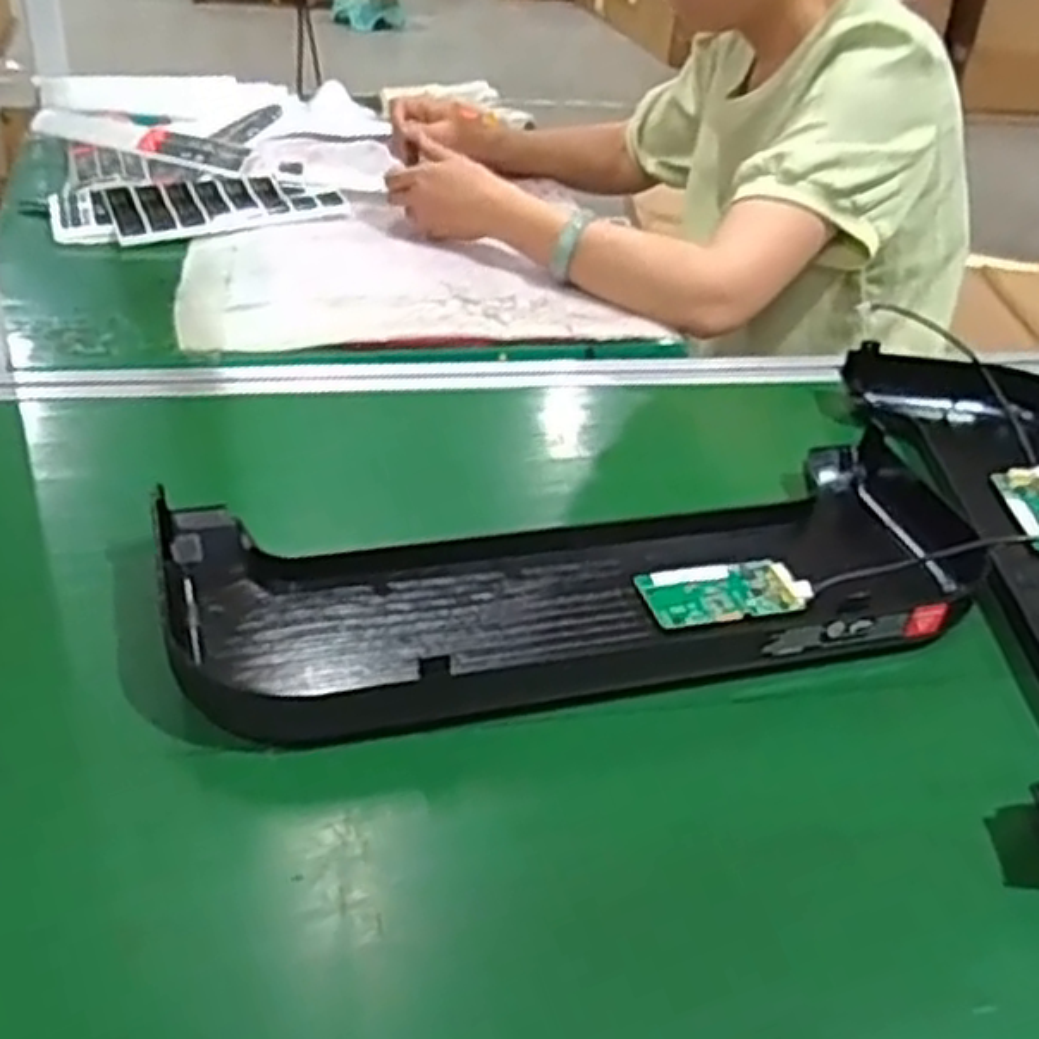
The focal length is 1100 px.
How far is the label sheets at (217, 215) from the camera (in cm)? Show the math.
Endpoints: (49, 221), (344, 198)
Physical size ≈ 29.6 cm
Size in pixels = √((344 − 49)² + (221 − 198)²) = 296 px
Distance = focal length × physical size ÷ size in pixels = 1100 × 29.6 ÷ 296 = 110.0 cm
